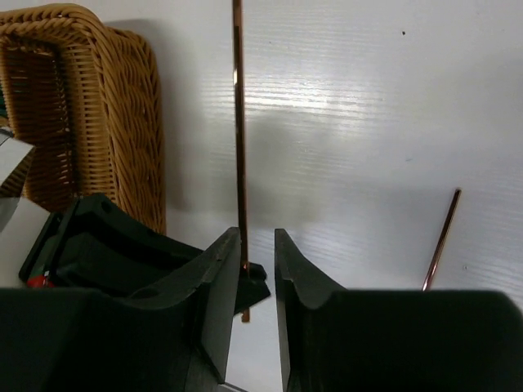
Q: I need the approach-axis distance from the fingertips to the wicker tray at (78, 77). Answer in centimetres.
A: approx. 20.5cm
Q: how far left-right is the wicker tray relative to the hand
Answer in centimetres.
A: left by 18.2cm
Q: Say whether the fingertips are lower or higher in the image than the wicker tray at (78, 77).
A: lower
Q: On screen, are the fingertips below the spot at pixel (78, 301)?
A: no
